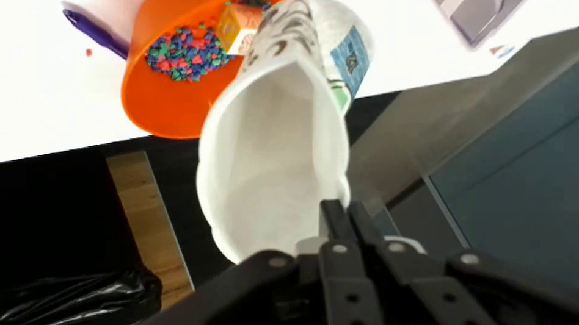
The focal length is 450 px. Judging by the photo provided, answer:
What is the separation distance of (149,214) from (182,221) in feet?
2.241

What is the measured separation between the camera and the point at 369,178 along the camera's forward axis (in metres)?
3.626

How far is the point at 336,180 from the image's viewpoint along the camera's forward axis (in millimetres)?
168

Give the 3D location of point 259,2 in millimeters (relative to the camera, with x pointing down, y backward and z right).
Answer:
(-135, -380, -25)

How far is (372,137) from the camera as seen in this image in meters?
2.922

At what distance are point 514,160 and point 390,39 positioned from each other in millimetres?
3134

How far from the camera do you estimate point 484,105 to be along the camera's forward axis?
319.9cm

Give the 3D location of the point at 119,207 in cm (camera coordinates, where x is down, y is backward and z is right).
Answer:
(15.7, -151.9, -59.0)

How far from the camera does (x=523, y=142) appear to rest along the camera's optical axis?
3.237 meters

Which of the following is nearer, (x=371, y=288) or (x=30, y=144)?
(x=371, y=288)

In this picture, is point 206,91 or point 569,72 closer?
point 206,91

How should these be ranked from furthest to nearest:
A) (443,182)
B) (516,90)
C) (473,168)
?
(443,182) > (473,168) > (516,90)

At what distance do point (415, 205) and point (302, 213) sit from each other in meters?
4.204

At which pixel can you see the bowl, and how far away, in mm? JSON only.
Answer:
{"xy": [176, 111], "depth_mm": 402}

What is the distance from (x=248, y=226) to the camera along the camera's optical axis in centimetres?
18.3

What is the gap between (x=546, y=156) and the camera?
3.124m

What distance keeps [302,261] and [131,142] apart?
5.820 ft

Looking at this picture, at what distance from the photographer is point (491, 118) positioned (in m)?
3.422
